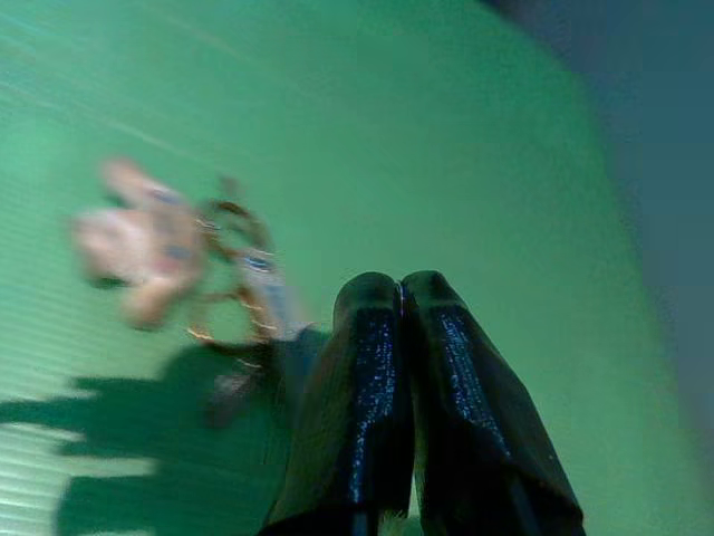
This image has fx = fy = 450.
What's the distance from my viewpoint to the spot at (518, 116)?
31.9 centimetres or so.
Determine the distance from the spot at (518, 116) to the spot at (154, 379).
Estimated: 29.2 centimetres.
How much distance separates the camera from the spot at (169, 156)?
Maybe 15.6 centimetres.
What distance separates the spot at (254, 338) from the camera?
14.3 centimetres from the camera.
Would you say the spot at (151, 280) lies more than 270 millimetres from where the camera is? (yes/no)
no
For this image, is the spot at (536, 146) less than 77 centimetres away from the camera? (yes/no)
yes
